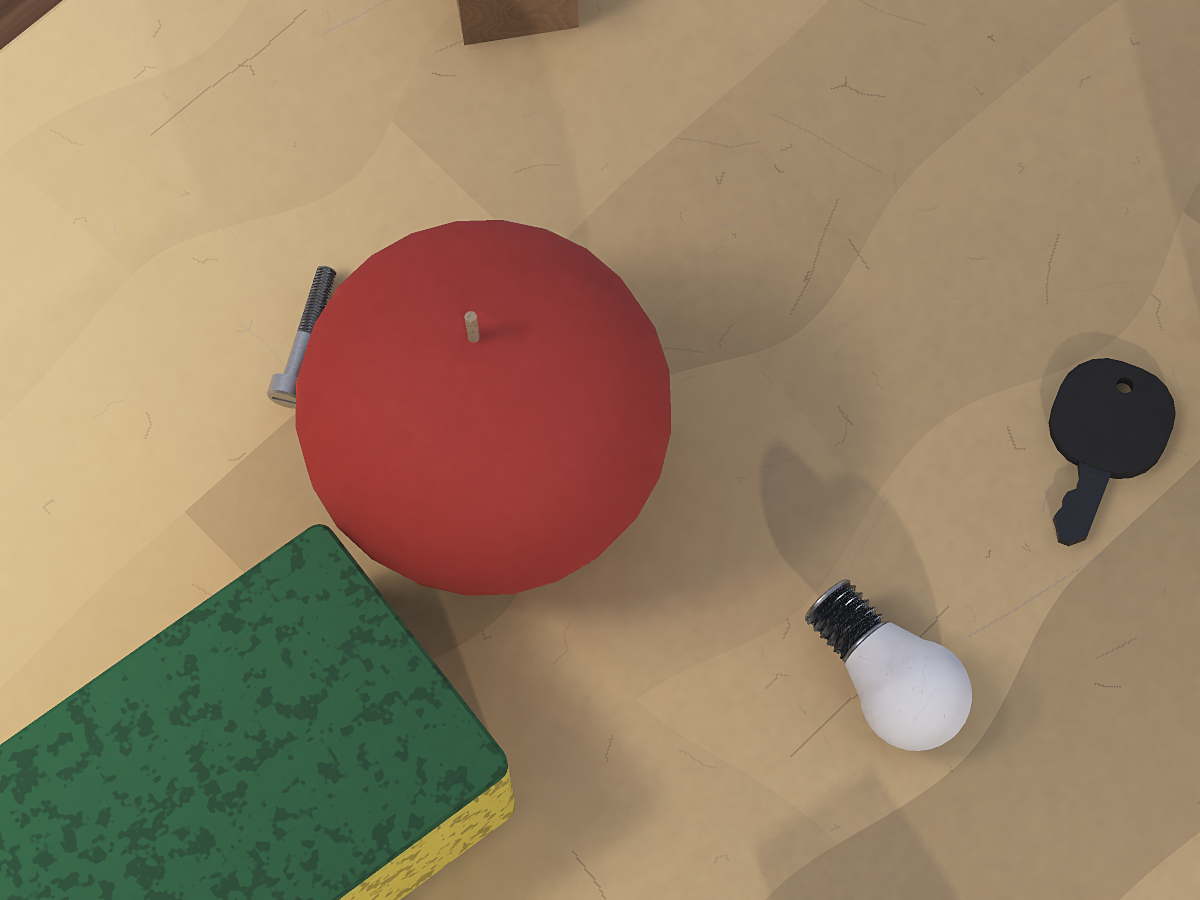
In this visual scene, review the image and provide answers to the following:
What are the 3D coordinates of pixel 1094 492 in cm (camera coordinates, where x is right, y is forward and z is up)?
(11.4, 63.1, -1.0)

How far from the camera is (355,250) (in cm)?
66.1

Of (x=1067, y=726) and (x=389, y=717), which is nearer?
(x=389, y=717)

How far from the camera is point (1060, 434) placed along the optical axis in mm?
636

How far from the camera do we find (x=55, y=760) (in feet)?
1.882

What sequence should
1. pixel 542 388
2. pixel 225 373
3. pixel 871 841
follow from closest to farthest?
pixel 542 388 → pixel 871 841 → pixel 225 373

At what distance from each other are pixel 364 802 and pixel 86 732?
61mm

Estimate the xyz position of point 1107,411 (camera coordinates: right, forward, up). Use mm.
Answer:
(118, 638, 9)

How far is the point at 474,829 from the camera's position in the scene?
59.4cm

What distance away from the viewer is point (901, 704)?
1.947ft

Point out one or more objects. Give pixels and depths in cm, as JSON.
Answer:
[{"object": "bulb", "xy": [894, 672], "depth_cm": 59.6}]

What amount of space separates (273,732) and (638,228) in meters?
0.163

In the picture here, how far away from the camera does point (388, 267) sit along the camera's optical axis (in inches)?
23.00

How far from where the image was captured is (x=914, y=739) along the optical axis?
0.596 m

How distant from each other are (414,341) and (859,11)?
17.6 cm

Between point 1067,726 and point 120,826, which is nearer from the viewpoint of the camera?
point 120,826

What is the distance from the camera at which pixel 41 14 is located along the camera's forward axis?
1.421 meters

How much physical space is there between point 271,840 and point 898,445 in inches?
6.94
